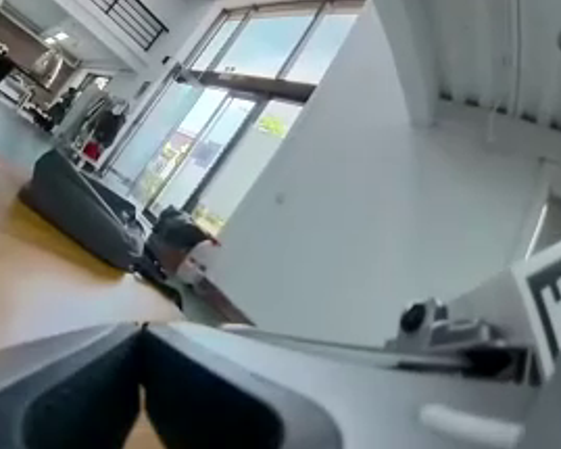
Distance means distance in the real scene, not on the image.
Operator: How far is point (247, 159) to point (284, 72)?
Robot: The distance of point (247, 159) from point (284, 72) is about 4.6 feet.
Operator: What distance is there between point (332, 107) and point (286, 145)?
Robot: Taking depth into account, point (332, 107) and point (286, 145) are 2.0 feet apart.
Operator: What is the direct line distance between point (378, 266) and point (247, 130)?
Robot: Going straight from point (378, 266) to point (247, 130) covers 8.2 feet.
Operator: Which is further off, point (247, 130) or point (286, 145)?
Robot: Of the pair point (247, 130) and point (286, 145), the one farther out is point (247, 130).
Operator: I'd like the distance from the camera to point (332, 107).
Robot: Relative to the camera, point (332, 107) sits at a depth of 10.9 feet.
